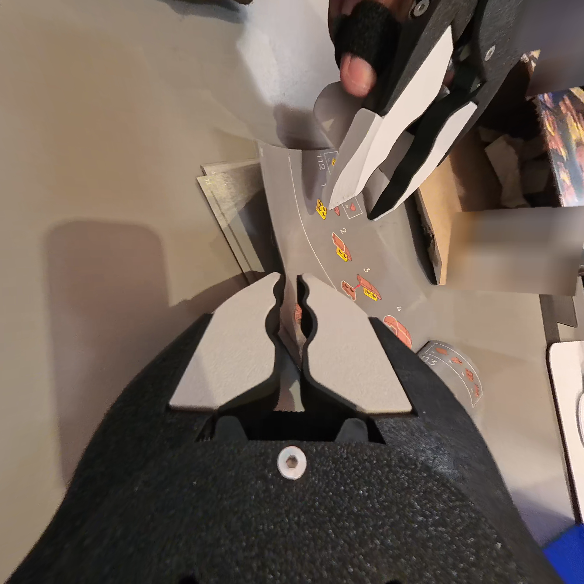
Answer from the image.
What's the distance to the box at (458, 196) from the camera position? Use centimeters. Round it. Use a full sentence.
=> The box at (458, 196) has a depth from the camera of 29 cm.
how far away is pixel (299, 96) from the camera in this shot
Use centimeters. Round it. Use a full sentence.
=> From the lens, pixel (299, 96) is about 20 cm away.
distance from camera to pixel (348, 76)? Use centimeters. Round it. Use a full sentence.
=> The estimated depth of pixel (348, 76) from the camera is 12 cm.
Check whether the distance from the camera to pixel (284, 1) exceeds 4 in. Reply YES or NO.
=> YES
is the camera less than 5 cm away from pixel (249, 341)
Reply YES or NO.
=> NO
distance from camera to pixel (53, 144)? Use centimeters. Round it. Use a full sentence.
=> From the viewpoint of this photo, pixel (53, 144) is 12 cm away.
